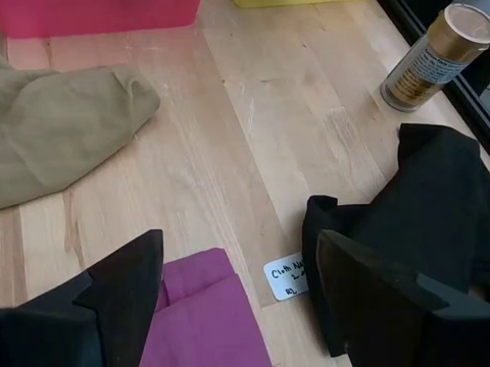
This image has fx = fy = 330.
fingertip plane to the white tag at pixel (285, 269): 6.5 inches
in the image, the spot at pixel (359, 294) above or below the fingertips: Below
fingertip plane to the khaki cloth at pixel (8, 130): 7.8 inches
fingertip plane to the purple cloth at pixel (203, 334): 3.6 inches
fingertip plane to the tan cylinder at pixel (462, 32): 10.9 inches
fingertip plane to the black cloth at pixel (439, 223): 7.2 inches
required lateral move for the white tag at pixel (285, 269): Right
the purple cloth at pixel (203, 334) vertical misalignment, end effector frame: Down by 5.2 inches
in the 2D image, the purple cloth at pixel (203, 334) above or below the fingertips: Below
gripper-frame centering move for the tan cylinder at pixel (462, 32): Right by 9.8 inches; up by 3.4 inches
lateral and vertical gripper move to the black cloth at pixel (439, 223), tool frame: Right by 8.1 inches; down by 3.4 inches
